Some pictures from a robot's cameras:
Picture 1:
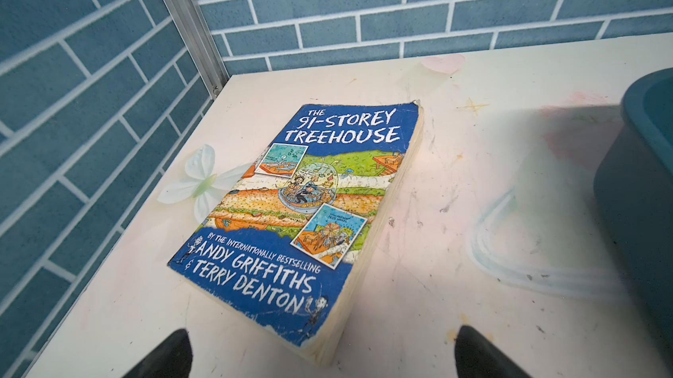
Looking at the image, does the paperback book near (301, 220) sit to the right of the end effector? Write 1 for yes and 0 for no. 0
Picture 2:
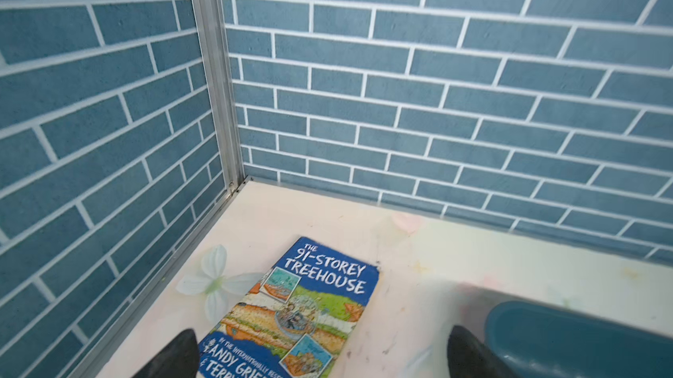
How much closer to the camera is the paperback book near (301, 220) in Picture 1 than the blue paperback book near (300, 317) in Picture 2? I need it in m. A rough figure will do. 0.11 meters
